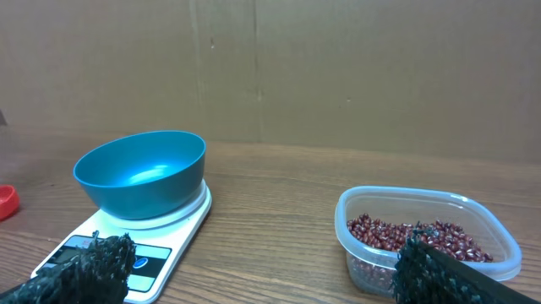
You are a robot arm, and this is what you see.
> If the white scale @ (162, 235) were pushed to the left in the image, would it end up nearer the photo's centre?
no
> Suppose the picture is shown in a mirror. Does the blue bowl @ (138, 174) then appear on the right?
yes
